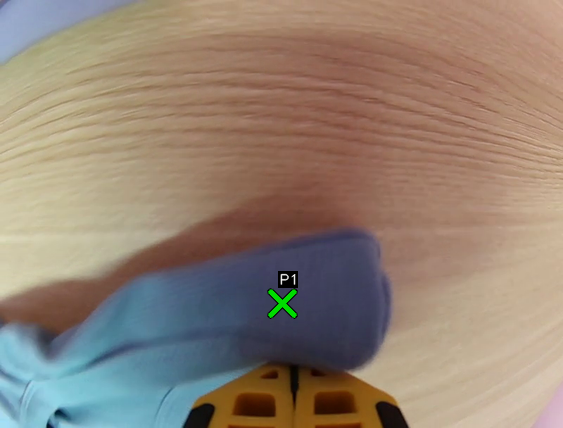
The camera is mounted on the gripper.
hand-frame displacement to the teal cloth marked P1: left by 0.5 cm, then up by 2.5 cm, then forward by 0.6 cm
